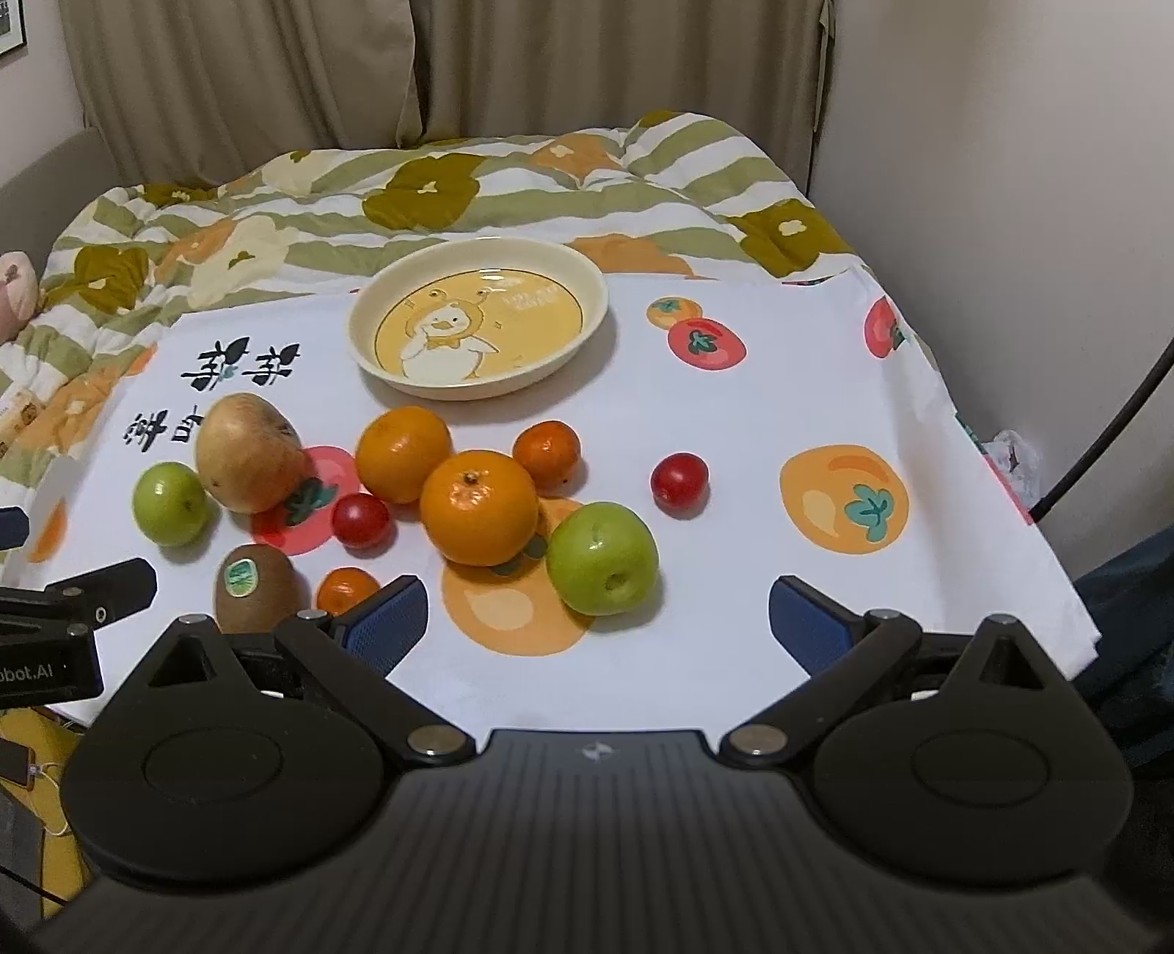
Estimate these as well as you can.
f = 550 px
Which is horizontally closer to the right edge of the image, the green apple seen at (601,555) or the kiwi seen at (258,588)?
the green apple
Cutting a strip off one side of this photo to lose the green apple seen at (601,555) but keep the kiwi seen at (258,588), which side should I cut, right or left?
right
